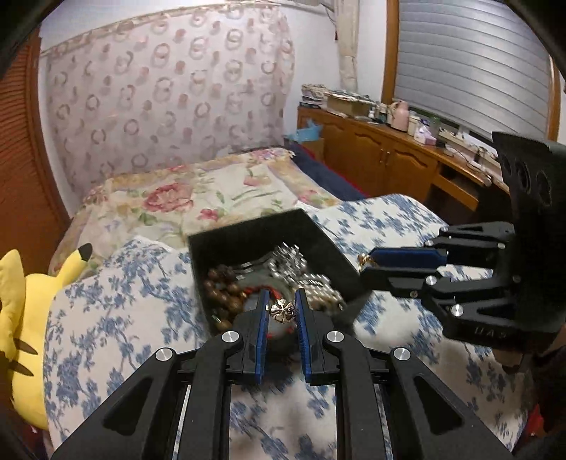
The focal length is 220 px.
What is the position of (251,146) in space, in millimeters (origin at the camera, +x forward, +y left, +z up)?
(1990, 307, 925)

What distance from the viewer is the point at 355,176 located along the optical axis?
162.1cm

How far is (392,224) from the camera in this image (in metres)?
0.33

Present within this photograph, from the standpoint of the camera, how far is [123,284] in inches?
8.41

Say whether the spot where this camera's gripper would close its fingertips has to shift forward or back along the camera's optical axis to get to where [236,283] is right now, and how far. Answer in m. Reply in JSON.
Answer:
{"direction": "forward", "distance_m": 0.072}

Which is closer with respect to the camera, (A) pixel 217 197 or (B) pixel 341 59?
(A) pixel 217 197

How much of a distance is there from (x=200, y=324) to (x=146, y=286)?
0.293 ft

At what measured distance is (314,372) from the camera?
0.216ft

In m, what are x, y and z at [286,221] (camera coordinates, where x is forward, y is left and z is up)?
(0.241, -0.004, 0.021)

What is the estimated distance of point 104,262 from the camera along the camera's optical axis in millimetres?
500

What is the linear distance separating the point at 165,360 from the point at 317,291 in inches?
6.16

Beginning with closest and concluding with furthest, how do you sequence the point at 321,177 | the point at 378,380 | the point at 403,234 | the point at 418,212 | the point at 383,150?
1. the point at 378,380
2. the point at 403,234
3. the point at 418,212
4. the point at 321,177
5. the point at 383,150

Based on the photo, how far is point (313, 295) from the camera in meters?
0.20

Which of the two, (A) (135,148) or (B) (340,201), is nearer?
(B) (340,201)

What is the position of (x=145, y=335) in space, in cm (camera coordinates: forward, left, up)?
(17.2, 13.8, -9.6)

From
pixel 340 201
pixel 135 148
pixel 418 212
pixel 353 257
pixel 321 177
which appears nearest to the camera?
pixel 353 257

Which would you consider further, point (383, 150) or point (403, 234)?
point (383, 150)

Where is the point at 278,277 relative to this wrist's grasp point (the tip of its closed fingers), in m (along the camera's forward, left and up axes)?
(0.091, 0.004, -0.003)

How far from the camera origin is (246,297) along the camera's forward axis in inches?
8.43

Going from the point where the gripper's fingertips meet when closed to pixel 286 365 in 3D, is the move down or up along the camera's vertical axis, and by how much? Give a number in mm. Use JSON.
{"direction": "down", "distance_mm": 73}

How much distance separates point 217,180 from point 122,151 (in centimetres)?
120.5

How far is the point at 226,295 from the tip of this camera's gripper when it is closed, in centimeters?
7.4

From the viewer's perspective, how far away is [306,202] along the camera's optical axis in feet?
2.88

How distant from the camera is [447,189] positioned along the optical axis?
97.0 centimetres

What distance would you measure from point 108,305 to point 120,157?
1.90 metres

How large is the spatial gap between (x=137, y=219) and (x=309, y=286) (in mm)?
864

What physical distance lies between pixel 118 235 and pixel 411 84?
2214 millimetres
